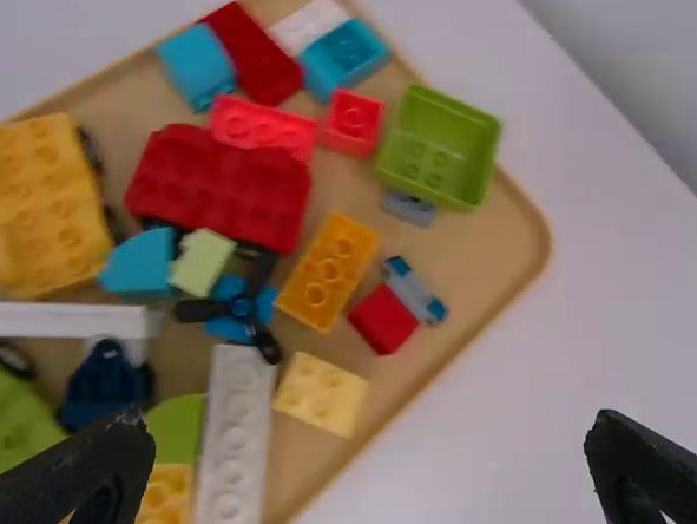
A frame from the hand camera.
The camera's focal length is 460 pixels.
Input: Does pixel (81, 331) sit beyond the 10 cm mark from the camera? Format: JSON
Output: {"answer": true}
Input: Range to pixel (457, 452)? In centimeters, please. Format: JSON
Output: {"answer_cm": 27.0}
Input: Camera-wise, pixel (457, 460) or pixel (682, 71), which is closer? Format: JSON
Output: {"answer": "pixel (457, 460)"}
